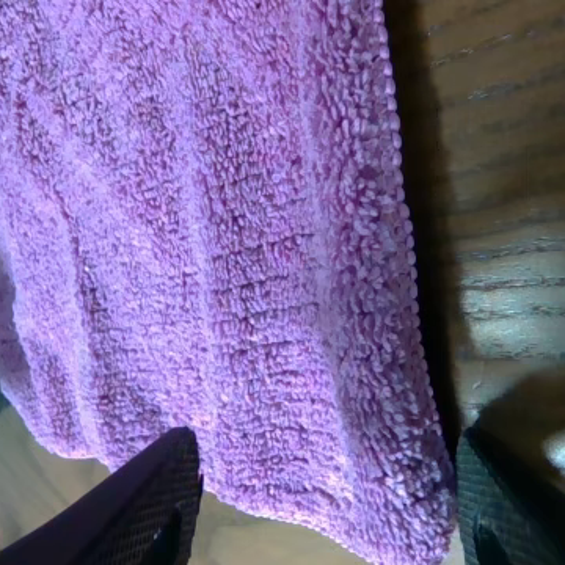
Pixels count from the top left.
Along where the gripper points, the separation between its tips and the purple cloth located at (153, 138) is 6cm.
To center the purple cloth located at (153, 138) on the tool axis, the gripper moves 4cm to the left and 5cm up.
